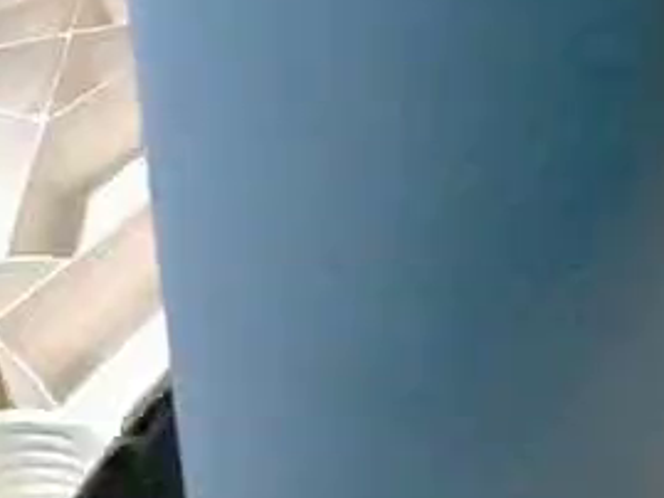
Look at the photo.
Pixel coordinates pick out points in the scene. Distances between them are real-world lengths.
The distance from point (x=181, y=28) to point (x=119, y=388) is twenty-three centimetres.
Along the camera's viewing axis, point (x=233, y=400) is six centimetres out.
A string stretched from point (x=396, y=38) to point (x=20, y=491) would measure twenty-two centimetres.
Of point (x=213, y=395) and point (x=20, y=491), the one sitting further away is point (x=20, y=491).
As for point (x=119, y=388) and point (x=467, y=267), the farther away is point (x=119, y=388).
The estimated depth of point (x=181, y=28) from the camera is five centimetres.
